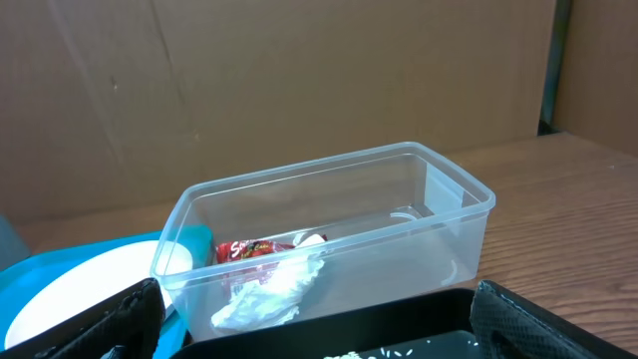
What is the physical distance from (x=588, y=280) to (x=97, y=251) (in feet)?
2.018

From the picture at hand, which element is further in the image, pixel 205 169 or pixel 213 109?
pixel 205 169

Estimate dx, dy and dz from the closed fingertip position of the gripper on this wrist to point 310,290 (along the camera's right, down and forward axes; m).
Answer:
(-0.005, 0.070, 0.205)

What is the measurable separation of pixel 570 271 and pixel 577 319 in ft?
0.209

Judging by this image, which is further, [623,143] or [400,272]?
[623,143]

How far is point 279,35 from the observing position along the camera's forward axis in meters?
0.527

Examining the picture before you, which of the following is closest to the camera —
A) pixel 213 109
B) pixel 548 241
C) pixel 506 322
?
pixel 506 322

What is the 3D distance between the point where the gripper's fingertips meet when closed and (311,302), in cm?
22.8

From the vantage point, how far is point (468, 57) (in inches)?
22.44

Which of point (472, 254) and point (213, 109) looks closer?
point (472, 254)

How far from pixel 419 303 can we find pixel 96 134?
585 mm

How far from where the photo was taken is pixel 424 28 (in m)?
0.543

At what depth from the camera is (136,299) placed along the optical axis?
3.22 inches

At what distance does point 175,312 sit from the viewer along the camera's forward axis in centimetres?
34.4

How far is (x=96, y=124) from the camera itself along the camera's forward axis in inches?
21.87

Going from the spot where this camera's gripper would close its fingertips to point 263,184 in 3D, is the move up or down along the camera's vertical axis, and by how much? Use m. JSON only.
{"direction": "up", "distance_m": 0.026}

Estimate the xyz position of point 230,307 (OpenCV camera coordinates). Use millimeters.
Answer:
(-78, 118, 292)

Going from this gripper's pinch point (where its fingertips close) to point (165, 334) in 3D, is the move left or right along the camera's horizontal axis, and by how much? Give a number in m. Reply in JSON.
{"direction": "left", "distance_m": 0.154}

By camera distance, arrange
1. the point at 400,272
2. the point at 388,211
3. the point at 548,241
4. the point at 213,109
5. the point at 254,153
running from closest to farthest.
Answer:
the point at 400,272, the point at 548,241, the point at 388,211, the point at 213,109, the point at 254,153

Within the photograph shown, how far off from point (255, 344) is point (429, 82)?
509 mm

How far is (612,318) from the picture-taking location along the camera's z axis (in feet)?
0.899

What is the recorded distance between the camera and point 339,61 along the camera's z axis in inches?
21.74

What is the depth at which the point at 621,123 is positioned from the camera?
1.706 ft

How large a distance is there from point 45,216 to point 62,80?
0.277m

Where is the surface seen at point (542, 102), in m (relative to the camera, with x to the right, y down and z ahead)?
(0.443, -0.148, 0.626)

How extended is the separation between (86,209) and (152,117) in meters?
0.239

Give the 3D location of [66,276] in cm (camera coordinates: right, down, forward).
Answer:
(-31.4, 12.4, 40.1)
